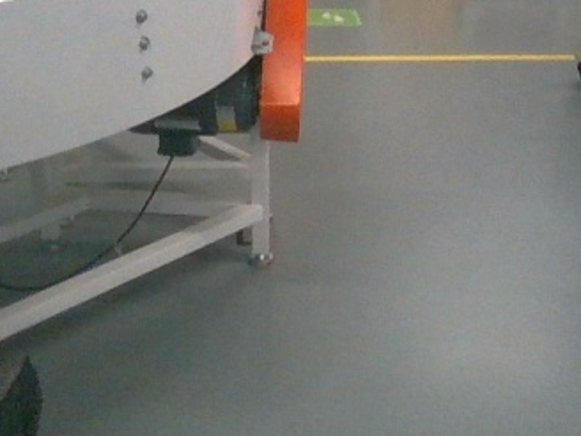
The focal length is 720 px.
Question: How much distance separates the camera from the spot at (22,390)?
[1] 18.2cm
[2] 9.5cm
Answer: [2]

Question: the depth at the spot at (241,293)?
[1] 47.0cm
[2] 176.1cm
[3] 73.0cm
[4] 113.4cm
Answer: [2]

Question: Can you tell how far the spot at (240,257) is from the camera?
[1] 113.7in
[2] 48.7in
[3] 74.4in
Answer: [3]

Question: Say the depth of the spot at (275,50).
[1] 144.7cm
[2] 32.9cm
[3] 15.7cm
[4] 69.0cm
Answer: [1]

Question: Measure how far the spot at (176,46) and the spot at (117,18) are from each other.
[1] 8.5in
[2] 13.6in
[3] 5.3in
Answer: [3]

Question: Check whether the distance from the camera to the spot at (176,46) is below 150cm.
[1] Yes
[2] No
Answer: [1]

